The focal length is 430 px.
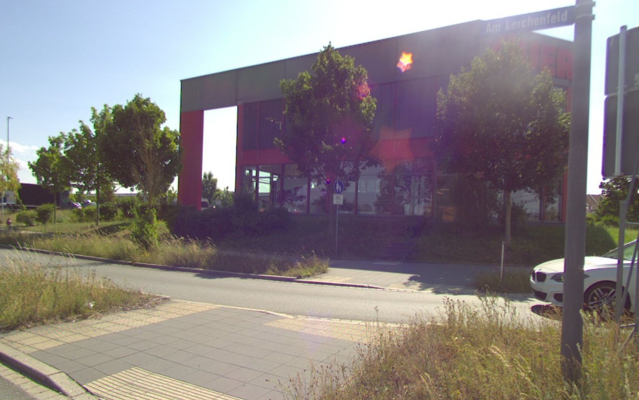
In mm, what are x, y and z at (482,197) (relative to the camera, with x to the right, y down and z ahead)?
(7645, -102, 20410)

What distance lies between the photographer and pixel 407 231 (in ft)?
70.8

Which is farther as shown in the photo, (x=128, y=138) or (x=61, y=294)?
(x=128, y=138)

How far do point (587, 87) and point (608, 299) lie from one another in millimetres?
5256

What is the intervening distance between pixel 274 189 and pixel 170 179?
30.3ft

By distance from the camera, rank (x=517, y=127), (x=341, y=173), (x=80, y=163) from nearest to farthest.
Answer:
(x=517, y=127) → (x=341, y=173) → (x=80, y=163)

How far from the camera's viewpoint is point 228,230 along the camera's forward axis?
892 inches

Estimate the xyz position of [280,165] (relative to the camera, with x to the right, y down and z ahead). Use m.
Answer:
(-2.71, -2.32, 29.97)

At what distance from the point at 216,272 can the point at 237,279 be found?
109 centimetres

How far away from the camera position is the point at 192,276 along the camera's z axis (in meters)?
12.0

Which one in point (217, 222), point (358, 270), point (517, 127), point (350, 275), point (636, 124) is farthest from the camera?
point (217, 222)

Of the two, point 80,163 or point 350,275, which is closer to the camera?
point 350,275

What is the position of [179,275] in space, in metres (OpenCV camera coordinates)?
(-4.01, 2.11, 12.02)

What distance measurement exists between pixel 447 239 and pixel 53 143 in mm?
28874

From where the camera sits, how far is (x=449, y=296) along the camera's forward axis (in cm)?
944

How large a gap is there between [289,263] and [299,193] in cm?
1740

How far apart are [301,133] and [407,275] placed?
9563 mm

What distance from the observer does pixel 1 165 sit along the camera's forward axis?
36.1 meters

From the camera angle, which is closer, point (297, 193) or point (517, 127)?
point (517, 127)

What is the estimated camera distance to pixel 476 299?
9.23 m

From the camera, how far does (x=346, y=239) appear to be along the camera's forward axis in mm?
20348

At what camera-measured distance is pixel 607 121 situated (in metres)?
4.81

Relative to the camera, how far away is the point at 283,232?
2287cm
